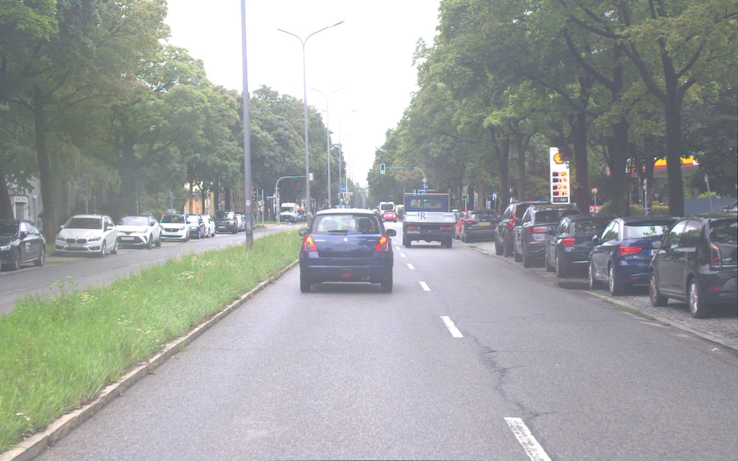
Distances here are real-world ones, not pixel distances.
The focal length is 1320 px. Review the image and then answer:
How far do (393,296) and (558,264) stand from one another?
10.9m

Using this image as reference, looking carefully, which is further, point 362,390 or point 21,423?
point 362,390

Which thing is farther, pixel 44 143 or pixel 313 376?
pixel 44 143

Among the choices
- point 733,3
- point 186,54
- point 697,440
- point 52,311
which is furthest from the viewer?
point 186,54

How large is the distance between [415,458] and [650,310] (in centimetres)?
1260

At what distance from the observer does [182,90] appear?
70.8 metres

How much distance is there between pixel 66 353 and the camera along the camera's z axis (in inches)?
386

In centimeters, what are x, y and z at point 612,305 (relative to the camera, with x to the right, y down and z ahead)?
(403, 130, 2166)

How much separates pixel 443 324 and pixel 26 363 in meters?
8.34

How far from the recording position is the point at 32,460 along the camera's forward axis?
25.2 ft

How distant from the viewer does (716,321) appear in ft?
59.2

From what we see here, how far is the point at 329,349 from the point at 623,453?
632 centimetres

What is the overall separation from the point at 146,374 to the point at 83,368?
6.01 ft

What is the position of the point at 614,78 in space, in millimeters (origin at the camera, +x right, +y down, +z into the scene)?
(8218, -4870, 43670)

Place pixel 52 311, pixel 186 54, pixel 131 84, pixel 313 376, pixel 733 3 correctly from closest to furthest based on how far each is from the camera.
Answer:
pixel 313 376
pixel 52 311
pixel 733 3
pixel 131 84
pixel 186 54

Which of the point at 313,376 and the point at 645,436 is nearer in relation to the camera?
the point at 645,436

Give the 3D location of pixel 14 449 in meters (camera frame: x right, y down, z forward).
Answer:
(-2.04, 1.29, 7.65)

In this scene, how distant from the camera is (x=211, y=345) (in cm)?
1449

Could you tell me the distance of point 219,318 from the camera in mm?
16941

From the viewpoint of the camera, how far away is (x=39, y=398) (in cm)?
841

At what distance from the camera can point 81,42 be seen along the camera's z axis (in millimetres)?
41910

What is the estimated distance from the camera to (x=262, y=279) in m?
23.4

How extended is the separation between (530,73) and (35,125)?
32200 mm
